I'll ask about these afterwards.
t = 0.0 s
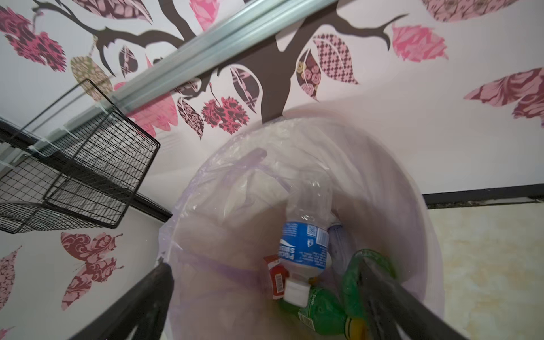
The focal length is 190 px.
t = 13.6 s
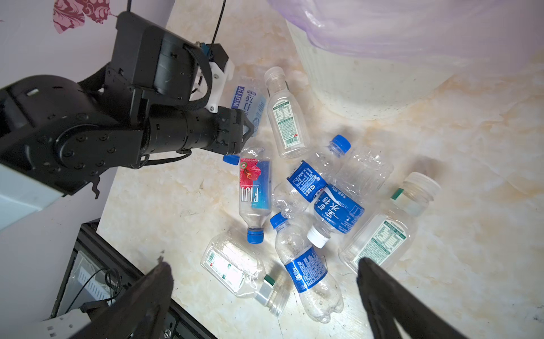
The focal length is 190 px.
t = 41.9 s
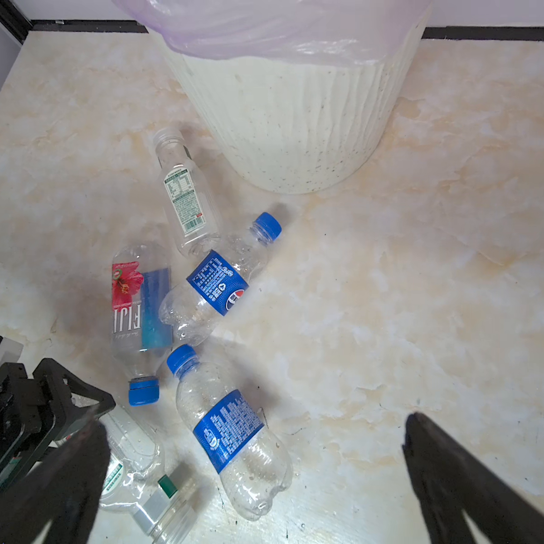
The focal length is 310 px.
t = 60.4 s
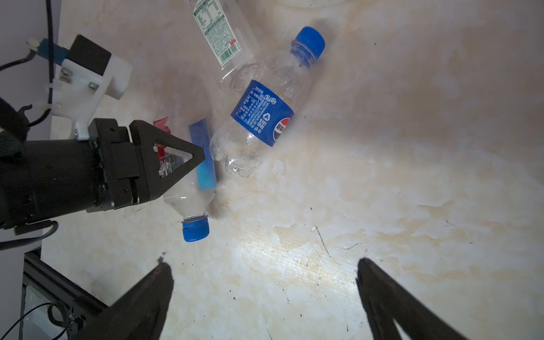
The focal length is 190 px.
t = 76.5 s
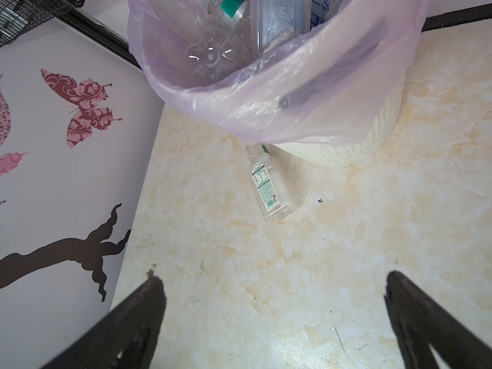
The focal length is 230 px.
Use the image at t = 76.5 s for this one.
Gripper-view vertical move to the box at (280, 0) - Up
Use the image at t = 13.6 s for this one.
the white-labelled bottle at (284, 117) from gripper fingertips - 10.3 inches
